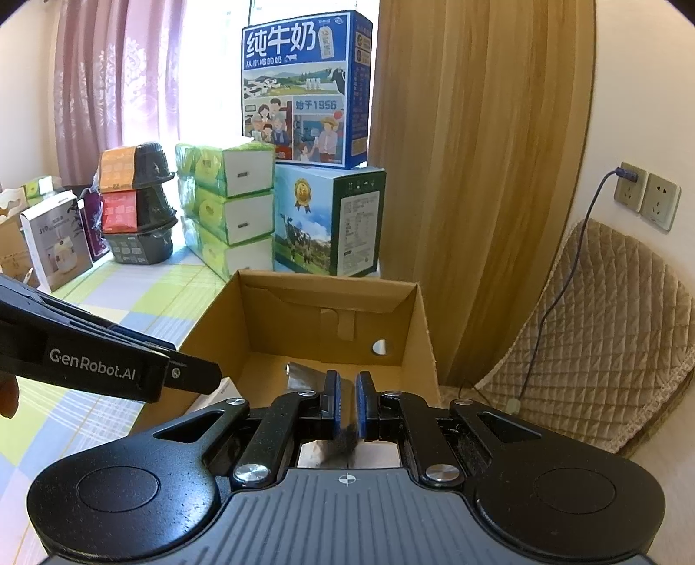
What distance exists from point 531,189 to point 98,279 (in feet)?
3.27

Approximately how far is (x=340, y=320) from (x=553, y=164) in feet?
2.01

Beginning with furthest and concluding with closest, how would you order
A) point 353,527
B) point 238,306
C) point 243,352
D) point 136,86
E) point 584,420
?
1. point 136,86
2. point 584,420
3. point 243,352
4. point 238,306
5. point 353,527

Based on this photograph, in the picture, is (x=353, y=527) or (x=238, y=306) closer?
(x=353, y=527)

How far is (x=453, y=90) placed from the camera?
51.9cm

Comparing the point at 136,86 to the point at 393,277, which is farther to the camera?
the point at 136,86

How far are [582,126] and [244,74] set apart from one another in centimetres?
73.5

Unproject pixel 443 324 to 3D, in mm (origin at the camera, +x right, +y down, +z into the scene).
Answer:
(258, 62, 832)

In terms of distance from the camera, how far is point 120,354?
88 mm

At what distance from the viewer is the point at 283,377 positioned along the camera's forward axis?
40.3 centimetres

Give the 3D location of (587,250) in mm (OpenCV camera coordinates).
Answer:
(483, -100, 516)

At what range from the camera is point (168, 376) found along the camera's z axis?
0.424 feet

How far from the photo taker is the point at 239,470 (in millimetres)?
56

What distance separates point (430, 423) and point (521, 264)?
786 millimetres

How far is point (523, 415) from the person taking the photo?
2.139 feet

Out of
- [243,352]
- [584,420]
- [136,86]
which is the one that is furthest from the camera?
[136,86]

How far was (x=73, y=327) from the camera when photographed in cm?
7.1

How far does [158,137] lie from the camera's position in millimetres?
1283

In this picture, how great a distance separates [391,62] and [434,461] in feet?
2.15

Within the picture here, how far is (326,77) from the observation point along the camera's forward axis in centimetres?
43.3

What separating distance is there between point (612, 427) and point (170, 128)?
188.4cm

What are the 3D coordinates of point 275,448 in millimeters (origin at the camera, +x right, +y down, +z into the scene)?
(-15, 32, 64)

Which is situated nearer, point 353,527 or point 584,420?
point 353,527
